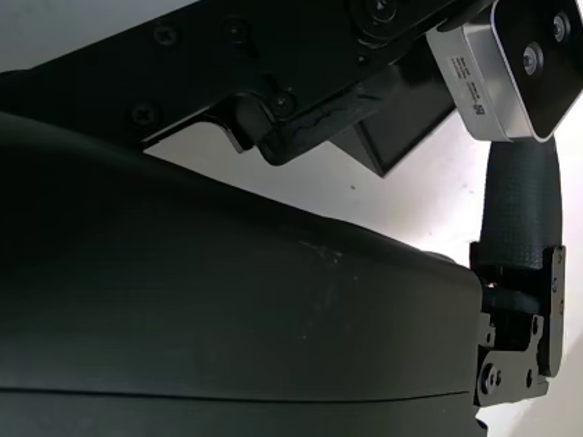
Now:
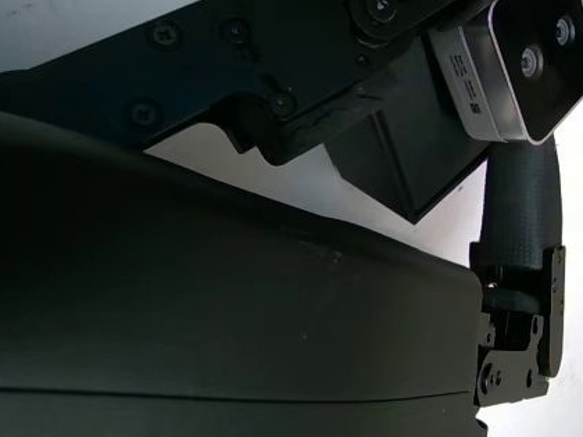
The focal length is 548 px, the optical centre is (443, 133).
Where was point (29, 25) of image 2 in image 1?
[30, 25]
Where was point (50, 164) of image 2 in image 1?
on the gripper
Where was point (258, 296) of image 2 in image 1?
on the gripper
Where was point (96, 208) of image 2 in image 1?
on the gripper
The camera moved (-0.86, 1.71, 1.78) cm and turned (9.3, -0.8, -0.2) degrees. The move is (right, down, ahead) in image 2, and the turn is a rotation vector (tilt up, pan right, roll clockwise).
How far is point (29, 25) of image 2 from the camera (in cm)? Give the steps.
Match in image 1: (30, 25)
Lens distortion: small
Corrected for the turn = (30, 25) rotated by (-9.3, 0.8, 0.2) degrees = (50, 115)
Disparity in y = 115 - 25 = 90 px
Pixels from centre = 115 - 133 = -18 px
Depth = (focal length * move down - pixels from centre * move ahead) / disparity = (548 * 1.71 - (-18) * 1.78) / 90 = (937.08 - (-32.04)) / 90 = 969.12 / 90 = 10.8 cm
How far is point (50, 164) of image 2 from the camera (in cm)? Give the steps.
Match in image 1: it moves with the camera, so can't triangulate
Estimated depth ~ 4.7 cm
